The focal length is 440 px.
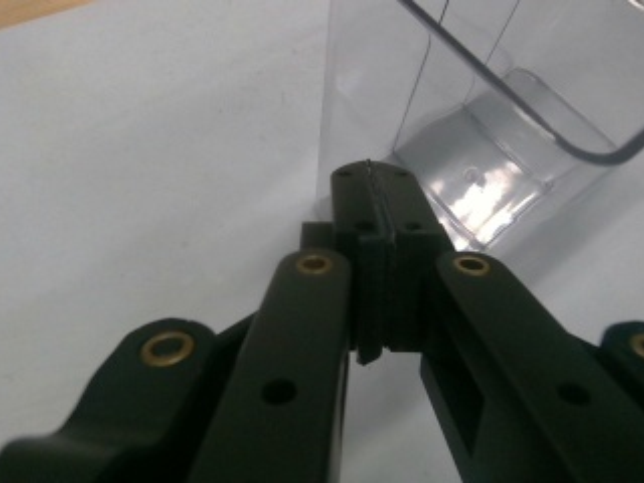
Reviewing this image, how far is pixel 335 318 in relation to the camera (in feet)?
0.222

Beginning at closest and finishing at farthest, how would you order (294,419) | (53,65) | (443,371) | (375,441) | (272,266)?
(294,419)
(443,371)
(375,441)
(272,266)
(53,65)

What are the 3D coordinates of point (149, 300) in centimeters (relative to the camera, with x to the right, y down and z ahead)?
(-5.7, 2.0, 14.7)

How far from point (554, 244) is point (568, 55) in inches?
4.06

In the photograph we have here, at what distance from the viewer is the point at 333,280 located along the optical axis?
3.03 inches

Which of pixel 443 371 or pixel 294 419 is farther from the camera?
pixel 443 371

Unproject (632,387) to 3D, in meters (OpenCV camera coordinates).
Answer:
(0.043, 0.020, 0.058)

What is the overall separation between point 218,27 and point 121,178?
8.5 cm

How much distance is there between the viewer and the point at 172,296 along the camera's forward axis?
0.148m

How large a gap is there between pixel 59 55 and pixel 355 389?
180 mm

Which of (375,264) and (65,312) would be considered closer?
(375,264)

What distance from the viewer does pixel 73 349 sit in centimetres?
13.9

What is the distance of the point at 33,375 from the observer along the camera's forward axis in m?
0.136

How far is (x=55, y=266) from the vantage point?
5.88 inches

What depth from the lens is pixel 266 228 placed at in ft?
0.525

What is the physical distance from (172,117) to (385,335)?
0.133 metres

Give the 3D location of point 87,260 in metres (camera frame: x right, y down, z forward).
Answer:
(-0.080, 0.007, 0.151)

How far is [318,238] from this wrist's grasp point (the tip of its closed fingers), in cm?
1.4

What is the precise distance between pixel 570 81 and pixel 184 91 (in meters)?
0.178

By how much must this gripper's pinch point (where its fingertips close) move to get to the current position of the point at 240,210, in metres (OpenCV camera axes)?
(-0.039, -0.007, 0.055)

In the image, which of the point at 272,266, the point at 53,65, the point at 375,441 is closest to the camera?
the point at 375,441

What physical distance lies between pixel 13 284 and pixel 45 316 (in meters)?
0.016

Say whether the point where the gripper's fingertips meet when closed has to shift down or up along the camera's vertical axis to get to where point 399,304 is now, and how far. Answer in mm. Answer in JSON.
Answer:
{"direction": "down", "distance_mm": 17}

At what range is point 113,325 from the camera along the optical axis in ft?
0.470

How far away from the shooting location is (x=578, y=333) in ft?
0.501

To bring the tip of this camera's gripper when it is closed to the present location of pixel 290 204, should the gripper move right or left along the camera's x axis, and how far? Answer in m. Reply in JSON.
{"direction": "left", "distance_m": 0.020}
